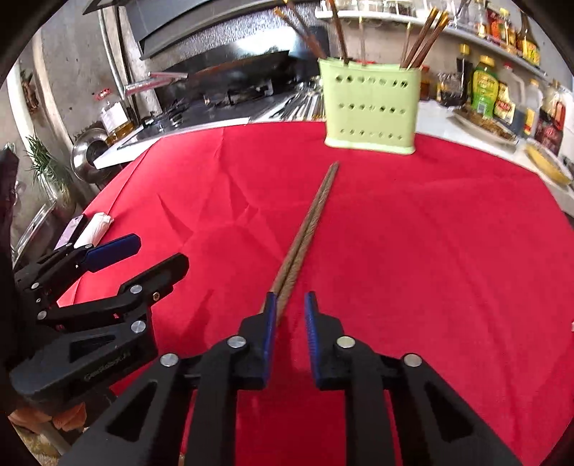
Question: The spot at (215, 301) — depth, in millimetres? Reply in plain English.
Answer: The estimated depth of the spot at (215, 301) from the camera is 172 millimetres.

Question: Identify whichever of the spot at (363, 195) and the spot at (265, 285) lies farther from the camera. Reply in plain English.
Answer: In this photo, of the spot at (363, 195) and the spot at (265, 285), the more distant one is the spot at (363, 195).

Question: How far into the scene is the spot at (448, 362), counting from the camera, in millimetres? Reply in plain English.
Answer: Looking through the camera, the spot at (448, 362) is about 110 millimetres away.

Question: Which of these two is further from the camera: the spot at (253, 357), the spot at (194, 201)? Reply in plain English.
Answer: Of the pair the spot at (253, 357) and the spot at (194, 201), the one farther out is the spot at (194, 201).

Question: Camera distance of the spot at (285, 215), in millimetres? Reply in plain English.
Answer: Looking through the camera, the spot at (285, 215) is about 224 millimetres away.

Question: I'd like to know the distance between the spot at (215, 301) and the spot at (194, 201). (Unit: millimetres) Reply in plain English.
Answer: The spot at (194, 201) lies at a distance from the spot at (215, 301) of about 155 millimetres.

